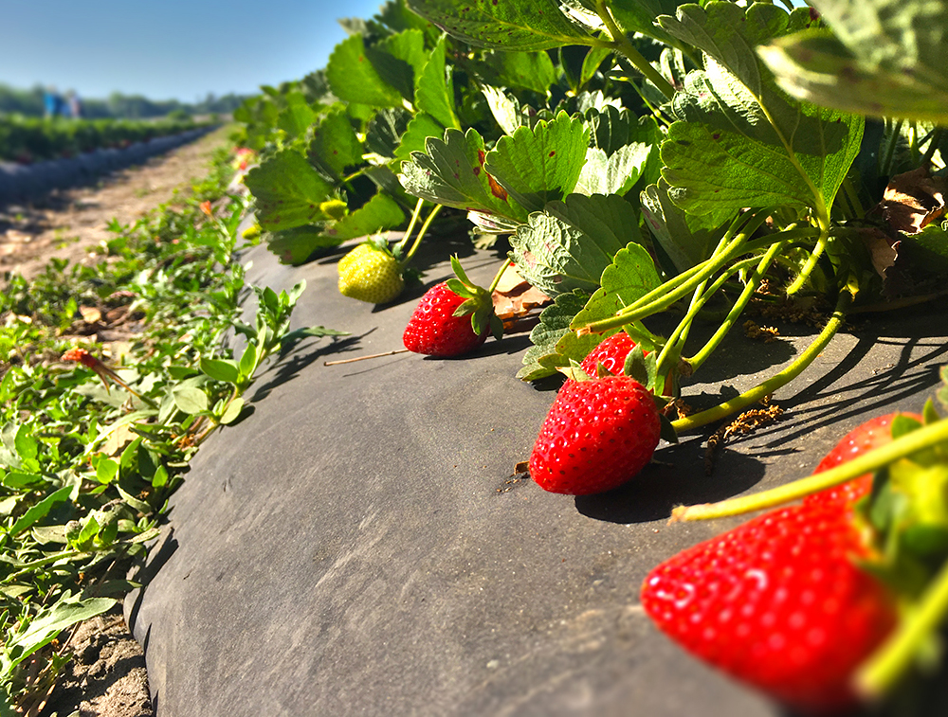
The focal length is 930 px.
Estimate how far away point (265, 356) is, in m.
0.50
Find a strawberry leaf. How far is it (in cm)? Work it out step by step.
Pixel: (458, 176)
Endpoints: (411, 152), (526, 213)
Apparent size = sqrt((526 - 411)^2 + (213 - 152)^2) = 130 px
Actual size ≈ 4.9 cm
Depth = focal length * actual size / apparent size = 930 * 4.9 / 130 = 35.1 cm
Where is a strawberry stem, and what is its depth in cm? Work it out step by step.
Pixel: (775, 378)
Endpoints: (675, 431), (851, 300)
Apparent size = sqrt((851 - 675)^2 + (431 - 300)^2) = 219 px
Actual size ≈ 6.2 cm
Depth = focal length * actual size / apparent size = 930 * 6.2 / 219 = 26.3 cm
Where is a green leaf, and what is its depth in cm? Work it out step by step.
Pixel: (754, 150)
Endpoints: (663, 142), (852, 159)
Apparent size = sqrt((852 - 663)^2 + (159 - 142)^2) = 190 px
Actual size ≈ 5.3 cm
Depth = focal length * actual size / apparent size = 930 * 5.3 / 190 = 25.9 cm
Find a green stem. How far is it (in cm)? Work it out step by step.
Pixel: (683, 286)
Endpoints: (583, 331), (767, 212)
Apparent size = sqrt((767 - 583)^2 + (331 - 212)^2) = 219 px
Actual size ≈ 6.2 cm
Depth = focal length * actual size / apparent size = 930 * 6.2 / 219 = 26.3 cm
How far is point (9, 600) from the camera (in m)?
0.36
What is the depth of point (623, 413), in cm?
24.3
